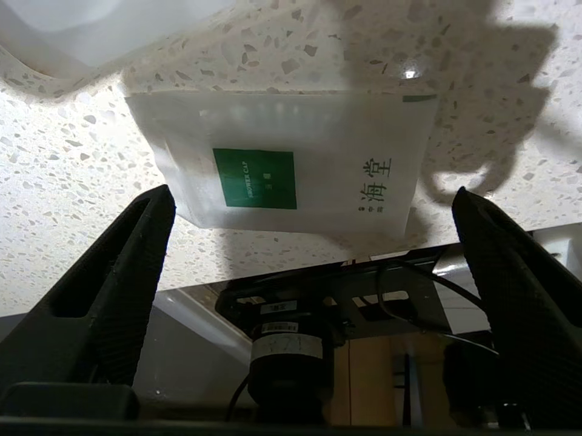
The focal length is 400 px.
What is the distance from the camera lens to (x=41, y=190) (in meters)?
0.172

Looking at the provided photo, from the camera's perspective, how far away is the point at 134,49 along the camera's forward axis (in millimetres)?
126

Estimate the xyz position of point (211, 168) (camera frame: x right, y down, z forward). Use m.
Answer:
(-0.030, -0.018, 0.145)

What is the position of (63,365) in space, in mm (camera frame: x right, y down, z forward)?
(-41, 27, 69)

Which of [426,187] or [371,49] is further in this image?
[426,187]

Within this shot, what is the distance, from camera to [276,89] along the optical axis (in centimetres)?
12.6

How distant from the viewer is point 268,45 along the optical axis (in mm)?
114

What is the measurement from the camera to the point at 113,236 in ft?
0.336

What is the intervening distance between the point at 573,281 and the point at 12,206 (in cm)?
21.9

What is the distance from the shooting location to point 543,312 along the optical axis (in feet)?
0.280

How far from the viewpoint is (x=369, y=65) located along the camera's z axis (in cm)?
11.6

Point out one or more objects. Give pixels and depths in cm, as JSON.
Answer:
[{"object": "shower-cap packet", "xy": [282, 160], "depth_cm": 13.7}]

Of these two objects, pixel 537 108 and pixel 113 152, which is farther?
pixel 113 152

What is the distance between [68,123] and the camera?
140 millimetres

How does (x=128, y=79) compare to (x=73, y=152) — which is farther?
(x=73, y=152)

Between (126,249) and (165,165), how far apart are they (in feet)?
0.197

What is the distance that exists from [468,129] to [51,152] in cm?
15.5

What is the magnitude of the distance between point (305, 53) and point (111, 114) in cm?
7.1
